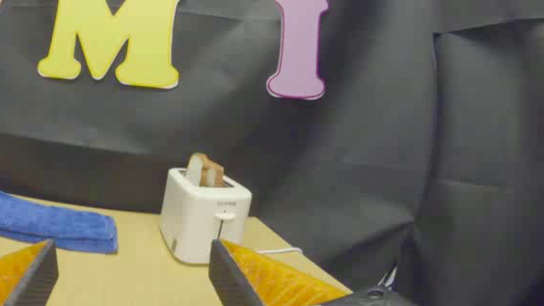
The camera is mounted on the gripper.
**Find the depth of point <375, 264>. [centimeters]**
74.8

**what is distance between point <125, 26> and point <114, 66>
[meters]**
0.112

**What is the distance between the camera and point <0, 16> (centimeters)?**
47.9

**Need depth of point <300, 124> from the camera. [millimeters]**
717

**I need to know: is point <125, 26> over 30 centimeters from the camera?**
Yep.

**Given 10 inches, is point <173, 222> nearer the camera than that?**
Nope.

